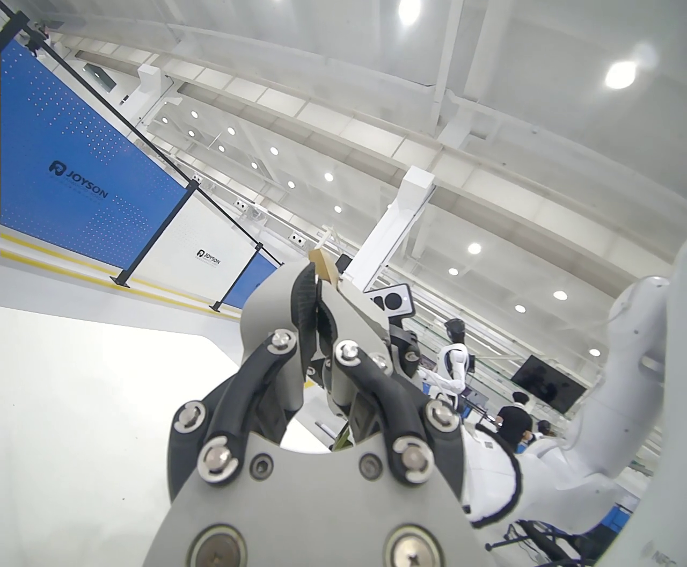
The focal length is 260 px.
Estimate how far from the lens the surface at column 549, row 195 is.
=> ~3.39 m
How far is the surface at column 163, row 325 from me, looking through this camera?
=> ~2.11 m
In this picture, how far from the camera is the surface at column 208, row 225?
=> ~2.79 m
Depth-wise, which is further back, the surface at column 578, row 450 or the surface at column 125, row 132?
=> the surface at column 125, row 132
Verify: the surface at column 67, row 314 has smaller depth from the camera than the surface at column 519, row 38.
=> yes
